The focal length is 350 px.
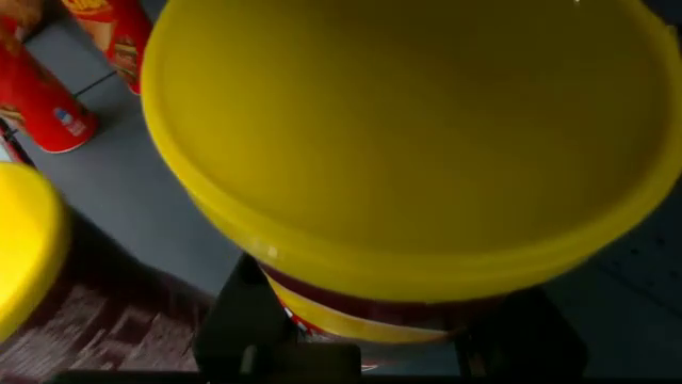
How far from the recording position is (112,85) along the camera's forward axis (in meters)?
0.474

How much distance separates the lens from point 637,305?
0.272 meters

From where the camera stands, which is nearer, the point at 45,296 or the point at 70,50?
the point at 45,296

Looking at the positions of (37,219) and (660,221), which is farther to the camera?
(660,221)

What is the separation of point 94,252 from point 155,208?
10.61 inches

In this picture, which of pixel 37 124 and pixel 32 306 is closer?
pixel 32 306

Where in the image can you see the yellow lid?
(415, 139)

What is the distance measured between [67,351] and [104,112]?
16.66 inches

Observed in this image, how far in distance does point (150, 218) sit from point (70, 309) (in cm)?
27.2

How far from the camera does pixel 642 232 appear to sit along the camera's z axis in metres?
0.239

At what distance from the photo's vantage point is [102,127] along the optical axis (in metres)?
0.431

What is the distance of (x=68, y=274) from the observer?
0.102 m

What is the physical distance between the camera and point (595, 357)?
0.257 m

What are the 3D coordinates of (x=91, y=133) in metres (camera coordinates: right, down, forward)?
(-0.289, -0.068, 0.414)

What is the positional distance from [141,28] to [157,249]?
9.38 inches

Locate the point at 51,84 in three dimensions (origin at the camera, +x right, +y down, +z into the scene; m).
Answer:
(-0.292, -0.110, 0.362)

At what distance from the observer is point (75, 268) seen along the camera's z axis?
4.11 inches

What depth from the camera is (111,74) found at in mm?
490
